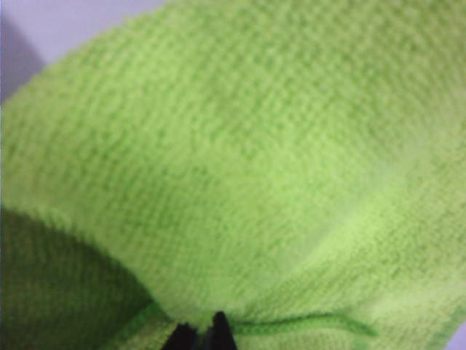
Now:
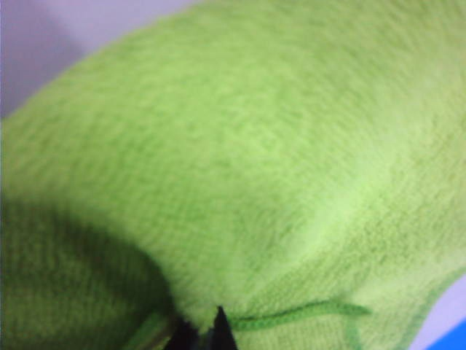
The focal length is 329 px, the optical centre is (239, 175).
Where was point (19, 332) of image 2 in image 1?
moved
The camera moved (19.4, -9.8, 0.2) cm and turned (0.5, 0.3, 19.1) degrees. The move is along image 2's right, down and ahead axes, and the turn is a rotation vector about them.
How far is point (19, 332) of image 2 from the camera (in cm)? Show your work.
In image 1: it moved, so can't triangulate
Estimated depth ≈ 8.2 cm
